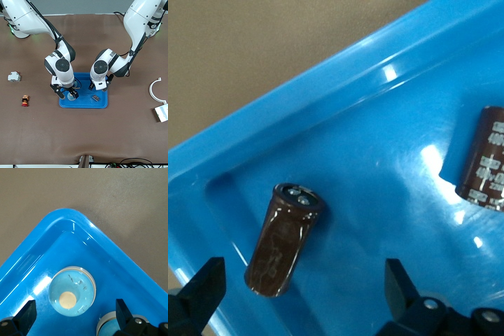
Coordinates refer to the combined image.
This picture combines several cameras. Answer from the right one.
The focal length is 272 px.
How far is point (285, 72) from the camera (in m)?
0.15
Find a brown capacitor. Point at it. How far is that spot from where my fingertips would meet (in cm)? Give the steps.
Where the fingertips would meet: at (305, 273), depth: about 16.4 cm
Brown capacitor: at (283, 238), depth: about 14.3 cm
Ahead = object depth - fingertip depth = 14.3 - 16.4 = -2.1 cm
Right of the fingertips: about -1.0 cm
Down from the fingertips: about -2.6 cm
Total distance = sqrt(ahead^2 + right^2 + down^2) = sqrt((-2.1)^2 + (-1.0)^2 + (-2.6)^2) = 3.5 cm
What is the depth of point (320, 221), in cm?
16.9
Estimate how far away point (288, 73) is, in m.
0.15
